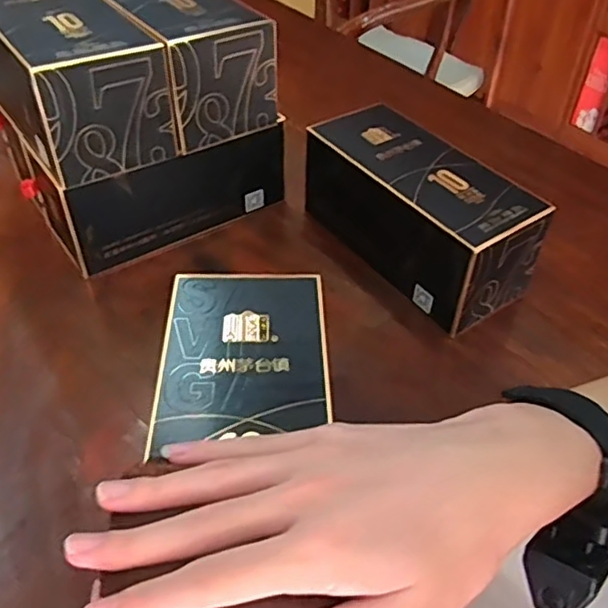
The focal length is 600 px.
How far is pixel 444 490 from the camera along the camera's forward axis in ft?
0.81

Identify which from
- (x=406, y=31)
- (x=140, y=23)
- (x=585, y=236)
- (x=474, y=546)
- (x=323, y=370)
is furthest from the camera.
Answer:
(x=406, y=31)

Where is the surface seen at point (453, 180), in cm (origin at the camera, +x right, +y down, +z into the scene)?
(12.2, -10.1, 48.2)

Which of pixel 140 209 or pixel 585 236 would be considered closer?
pixel 585 236

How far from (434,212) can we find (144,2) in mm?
295

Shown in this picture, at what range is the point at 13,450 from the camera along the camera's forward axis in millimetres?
406

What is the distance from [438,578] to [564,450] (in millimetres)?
81

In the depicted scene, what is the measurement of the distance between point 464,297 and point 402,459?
227 millimetres

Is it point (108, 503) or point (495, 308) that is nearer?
point (108, 503)

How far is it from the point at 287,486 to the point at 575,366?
30.9 cm

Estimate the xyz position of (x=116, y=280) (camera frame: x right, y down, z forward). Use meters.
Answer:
(-0.159, -0.021, 0.528)

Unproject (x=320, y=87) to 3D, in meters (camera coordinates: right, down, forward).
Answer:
(0.022, -0.286, 0.782)

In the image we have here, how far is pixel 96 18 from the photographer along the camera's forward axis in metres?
0.46

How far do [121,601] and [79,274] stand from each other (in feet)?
1.15

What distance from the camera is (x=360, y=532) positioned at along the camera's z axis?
23.4cm

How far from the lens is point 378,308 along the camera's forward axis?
0.51 metres

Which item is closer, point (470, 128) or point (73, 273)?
point (73, 273)

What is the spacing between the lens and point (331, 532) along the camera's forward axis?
0.23 metres

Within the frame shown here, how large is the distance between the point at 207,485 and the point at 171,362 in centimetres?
9.9

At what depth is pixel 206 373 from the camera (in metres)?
0.34

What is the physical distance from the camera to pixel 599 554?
10.85 inches

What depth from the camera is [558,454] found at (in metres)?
0.26

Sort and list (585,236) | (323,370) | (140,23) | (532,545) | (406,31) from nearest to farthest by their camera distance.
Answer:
(532,545)
(323,370)
(140,23)
(585,236)
(406,31)
